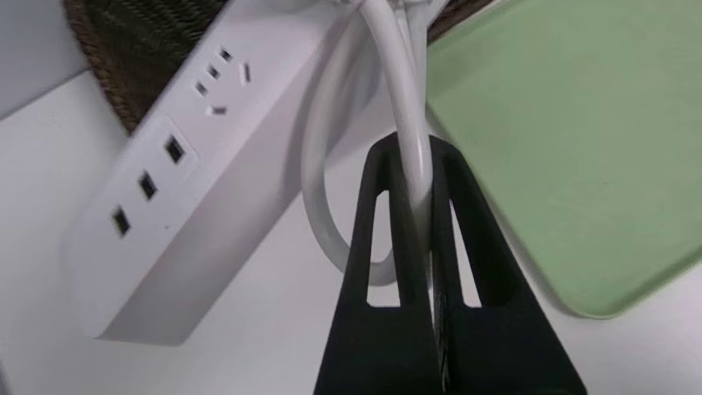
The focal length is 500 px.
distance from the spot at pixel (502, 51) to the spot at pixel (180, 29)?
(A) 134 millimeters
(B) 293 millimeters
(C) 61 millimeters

B

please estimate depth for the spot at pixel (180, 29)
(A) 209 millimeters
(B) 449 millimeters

B

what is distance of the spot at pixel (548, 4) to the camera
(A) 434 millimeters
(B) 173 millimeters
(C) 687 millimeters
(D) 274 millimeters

A

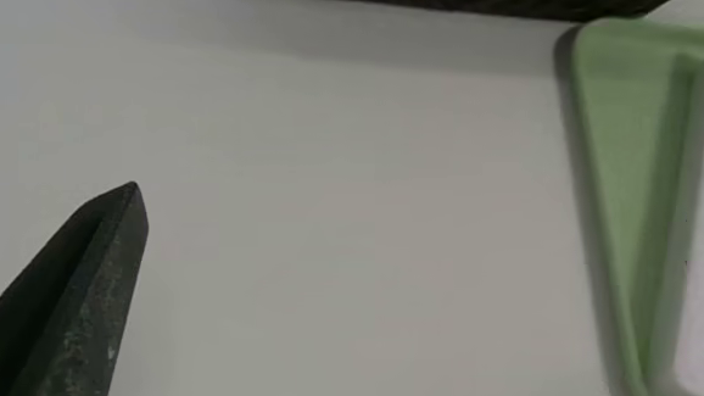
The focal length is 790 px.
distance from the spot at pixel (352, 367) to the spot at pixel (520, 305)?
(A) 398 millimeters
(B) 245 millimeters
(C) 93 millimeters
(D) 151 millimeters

C

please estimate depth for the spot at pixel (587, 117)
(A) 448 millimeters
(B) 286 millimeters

A

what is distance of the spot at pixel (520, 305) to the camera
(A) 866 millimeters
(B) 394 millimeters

B

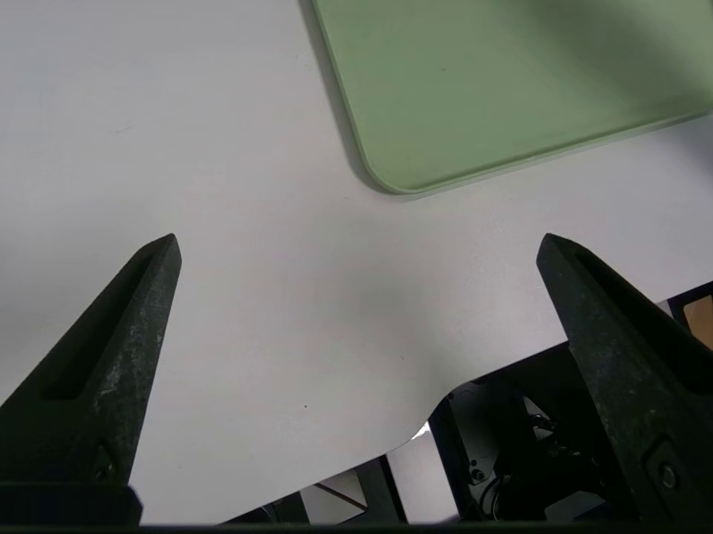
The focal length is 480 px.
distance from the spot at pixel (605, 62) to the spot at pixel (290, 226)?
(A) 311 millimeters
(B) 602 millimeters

A

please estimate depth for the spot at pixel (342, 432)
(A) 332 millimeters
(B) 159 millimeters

A

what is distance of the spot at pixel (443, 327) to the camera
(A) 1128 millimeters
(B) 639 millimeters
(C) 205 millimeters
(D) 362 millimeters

D

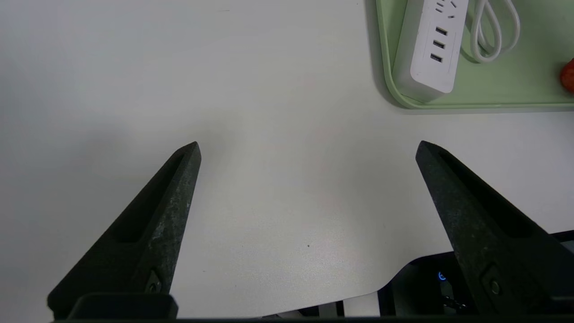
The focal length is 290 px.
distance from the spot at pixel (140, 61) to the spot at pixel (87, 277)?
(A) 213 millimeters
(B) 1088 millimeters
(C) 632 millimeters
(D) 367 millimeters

A

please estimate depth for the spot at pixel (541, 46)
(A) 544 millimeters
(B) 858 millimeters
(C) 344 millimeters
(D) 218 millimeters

C

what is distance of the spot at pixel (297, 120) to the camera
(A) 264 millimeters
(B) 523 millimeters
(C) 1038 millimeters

A

